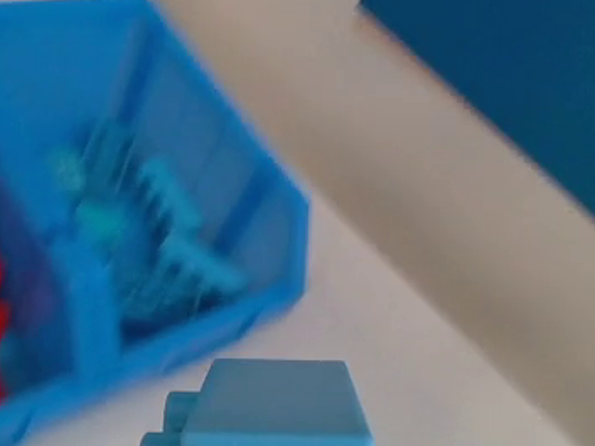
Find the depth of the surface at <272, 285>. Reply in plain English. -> Approximately 43.6 cm.
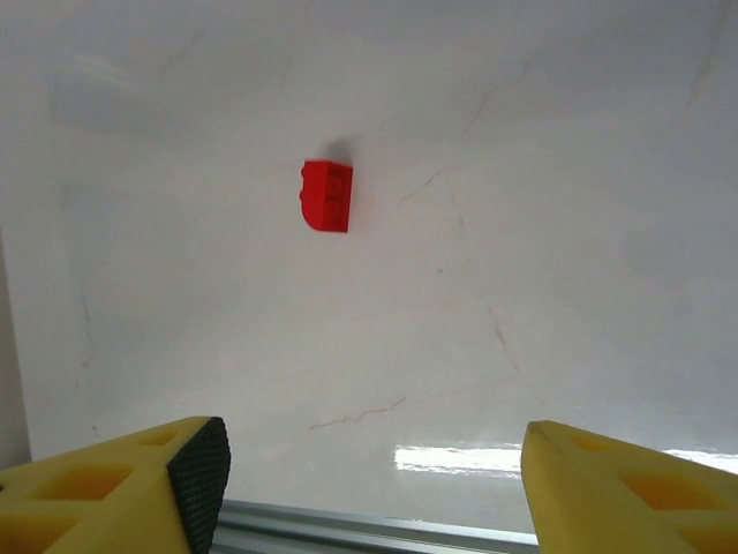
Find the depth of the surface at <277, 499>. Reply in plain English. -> Approximately 38.0 cm.
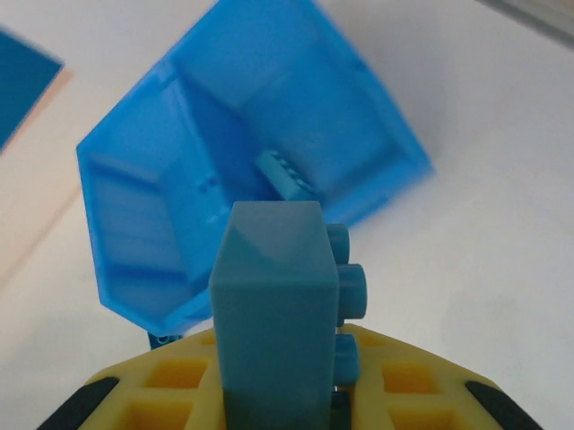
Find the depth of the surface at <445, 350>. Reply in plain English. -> Approximately 27.4 cm.
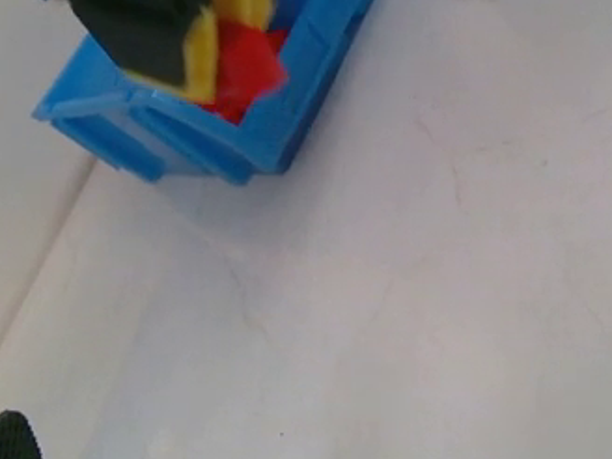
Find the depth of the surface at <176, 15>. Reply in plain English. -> Approximately 27.6 cm.
